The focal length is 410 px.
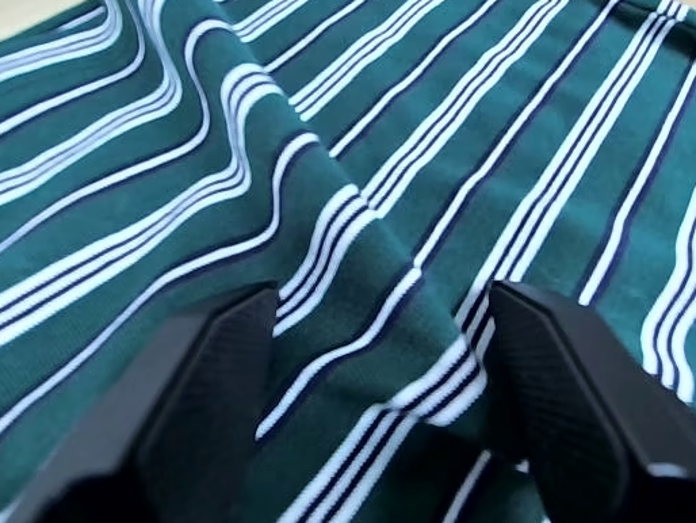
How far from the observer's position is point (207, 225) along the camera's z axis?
0.361ft

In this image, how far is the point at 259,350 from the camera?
8.3 centimetres

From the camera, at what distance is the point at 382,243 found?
0.312 feet

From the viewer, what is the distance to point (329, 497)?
8.0cm

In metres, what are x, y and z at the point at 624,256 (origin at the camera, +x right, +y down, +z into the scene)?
(0.074, -0.001, 0.110)

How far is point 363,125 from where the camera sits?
0.451ft

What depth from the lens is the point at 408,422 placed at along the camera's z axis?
3.34 inches

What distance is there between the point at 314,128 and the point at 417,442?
0.337ft

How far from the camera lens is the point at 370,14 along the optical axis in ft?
0.55

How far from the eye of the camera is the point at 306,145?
11.5 cm

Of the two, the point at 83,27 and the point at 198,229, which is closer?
the point at 198,229

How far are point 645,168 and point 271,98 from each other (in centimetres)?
11.2

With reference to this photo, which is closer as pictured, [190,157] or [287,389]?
[287,389]

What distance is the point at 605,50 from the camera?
6.31 inches

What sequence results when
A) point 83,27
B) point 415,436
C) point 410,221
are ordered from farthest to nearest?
1. point 83,27
2. point 410,221
3. point 415,436

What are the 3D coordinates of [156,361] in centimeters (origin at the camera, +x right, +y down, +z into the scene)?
(-2.9, 1.5, 6.3)

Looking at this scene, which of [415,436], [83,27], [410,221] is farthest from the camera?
[83,27]

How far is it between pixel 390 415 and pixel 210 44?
0.12m

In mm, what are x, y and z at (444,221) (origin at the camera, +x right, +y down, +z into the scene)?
(28, -11, 116)

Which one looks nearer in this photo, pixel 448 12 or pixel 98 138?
pixel 98 138

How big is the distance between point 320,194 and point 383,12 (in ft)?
0.34

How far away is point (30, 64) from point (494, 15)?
17.4cm

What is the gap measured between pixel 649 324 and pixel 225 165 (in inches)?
4.70
